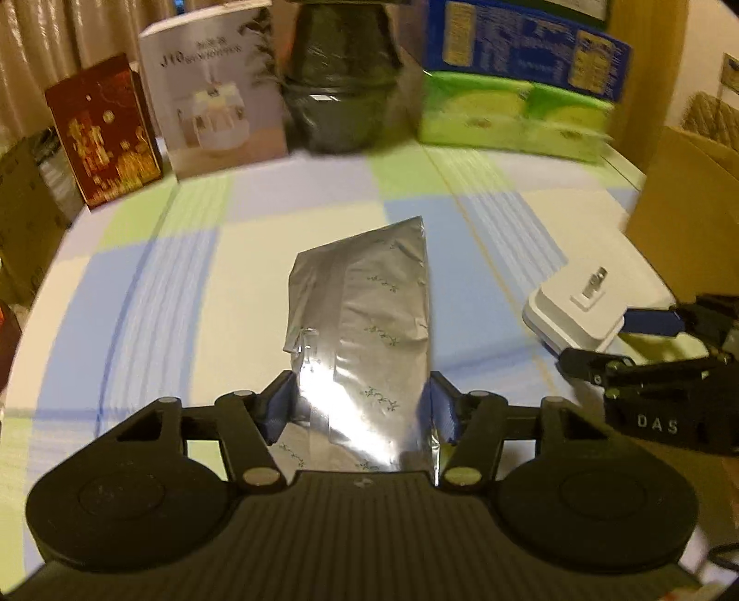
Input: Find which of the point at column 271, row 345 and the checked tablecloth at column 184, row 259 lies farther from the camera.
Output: The checked tablecloth at column 184, row 259 is more distant.
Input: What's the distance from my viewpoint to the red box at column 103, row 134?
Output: Estimated at 254 millimeters.
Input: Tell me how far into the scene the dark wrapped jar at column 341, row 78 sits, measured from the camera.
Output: The camera is 280 millimeters from the dark wrapped jar at column 341, row 78.
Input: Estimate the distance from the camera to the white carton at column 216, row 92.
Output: Approximately 273 millimeters.
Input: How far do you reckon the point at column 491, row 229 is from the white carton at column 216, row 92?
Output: 288 millimeters or so.
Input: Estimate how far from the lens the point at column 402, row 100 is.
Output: Estimated at 396 millimeters.
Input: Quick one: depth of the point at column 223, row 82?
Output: 267 millimeters.
